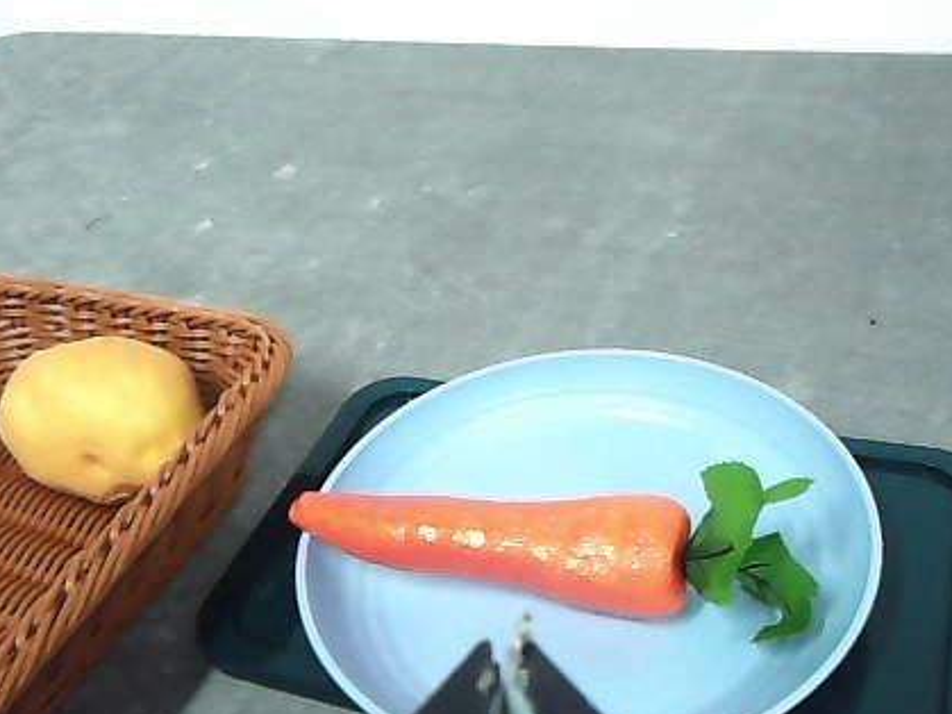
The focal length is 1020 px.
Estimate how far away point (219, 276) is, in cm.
57.8
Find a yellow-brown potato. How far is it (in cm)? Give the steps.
Pixel: (101, 412)
Edges: (59, 493), (135, 340)
Span in the image = √((135 − 59)² + (493 − 340)²) = 171 px
Actual span ≈ 6.7 cm
Depth = focal length × actual span ÷ span in the image = 1020 × 6.7 ÷ 171 = 40.0 cm
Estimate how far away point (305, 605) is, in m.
0.347
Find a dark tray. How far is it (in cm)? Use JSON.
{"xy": [909, 676], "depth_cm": 32.9}
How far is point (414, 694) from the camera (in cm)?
34.1
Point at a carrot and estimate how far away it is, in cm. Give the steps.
Pixel: (498, 546)
Edges: (348, 552), (682, 555)
Span in the image = √((682 − 348)² + (555 − 552)²) = 334 px
Actual span ≈ 11.7 cm
Depth = focal length × actual span ÷ span in the image = 1020 × 11.7 ÷ 334 = 35.7 cm
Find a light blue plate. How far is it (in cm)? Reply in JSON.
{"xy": [416, 628], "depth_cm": 36.4}
